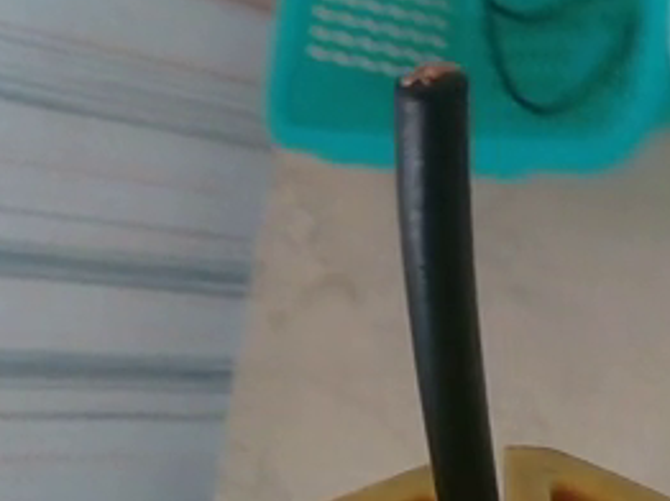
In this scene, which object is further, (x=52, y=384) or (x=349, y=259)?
(x=52, y=384)

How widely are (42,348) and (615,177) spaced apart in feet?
1.44

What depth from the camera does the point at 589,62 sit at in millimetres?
480

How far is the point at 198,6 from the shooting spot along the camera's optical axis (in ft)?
2.49

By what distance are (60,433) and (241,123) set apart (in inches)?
10.03

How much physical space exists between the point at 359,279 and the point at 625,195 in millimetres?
214

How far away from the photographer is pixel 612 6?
18.47 inches

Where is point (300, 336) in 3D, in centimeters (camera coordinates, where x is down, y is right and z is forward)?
(5.4, -2.0, 67.8)

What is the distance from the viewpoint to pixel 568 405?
0.48 metres

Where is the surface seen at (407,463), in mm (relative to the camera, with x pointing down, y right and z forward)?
(117, 42, 574)

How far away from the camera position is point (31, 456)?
0.75 metres

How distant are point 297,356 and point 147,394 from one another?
0.525ft

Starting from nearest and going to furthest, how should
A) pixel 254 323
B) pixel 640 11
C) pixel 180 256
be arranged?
pixel 640 11 < pixel 254 323 < pixel 180 256

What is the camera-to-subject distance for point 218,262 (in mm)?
799

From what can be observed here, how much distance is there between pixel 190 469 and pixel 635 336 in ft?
1.49

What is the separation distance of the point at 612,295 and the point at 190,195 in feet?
1.31

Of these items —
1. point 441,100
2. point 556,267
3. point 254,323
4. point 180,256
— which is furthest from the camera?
point 180,256

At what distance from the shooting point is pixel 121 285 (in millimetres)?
761

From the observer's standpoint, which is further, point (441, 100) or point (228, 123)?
point (228, 123)

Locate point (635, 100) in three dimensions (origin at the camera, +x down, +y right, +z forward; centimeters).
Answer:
(-5.0, 10.1, 32.6)

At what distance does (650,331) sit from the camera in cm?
44.0

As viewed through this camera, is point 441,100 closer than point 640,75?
Yes

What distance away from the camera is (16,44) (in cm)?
69.6
